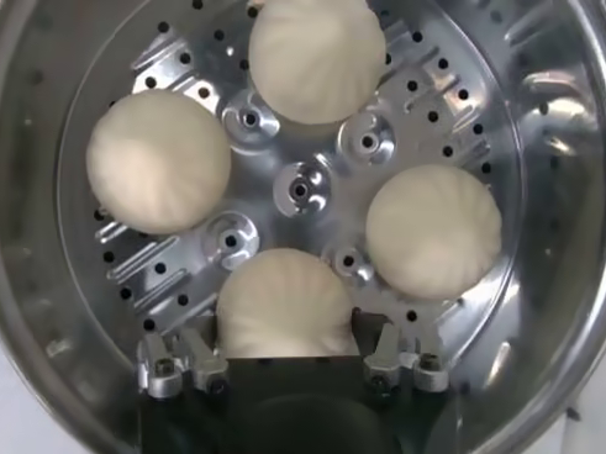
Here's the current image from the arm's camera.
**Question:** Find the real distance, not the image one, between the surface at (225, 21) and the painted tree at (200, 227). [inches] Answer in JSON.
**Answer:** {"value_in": null}

**Question:** Distance of the perforated tray at (304, 188) from the lens in inches? Answer in JSON.
**Answer:** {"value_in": 9.7}

**Question:** Depth reading at the steamed baozi at (286, 306) in inches? Answer in JSON.
**Answer:** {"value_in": 8.9}

